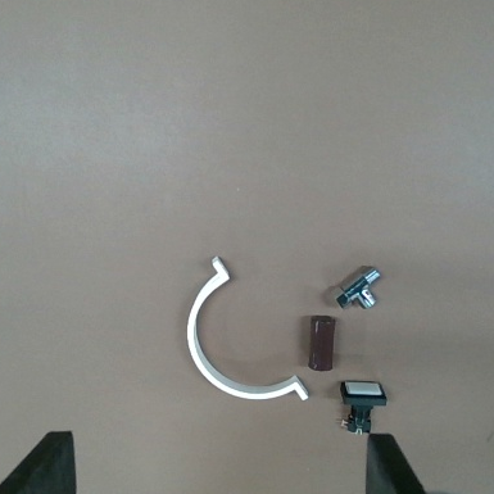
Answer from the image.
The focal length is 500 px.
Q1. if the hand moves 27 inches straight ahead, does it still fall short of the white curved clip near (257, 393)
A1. No.

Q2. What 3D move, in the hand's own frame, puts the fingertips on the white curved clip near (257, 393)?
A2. Right 0.6 inches, down 4.7 inches, forward 16.7 inches.

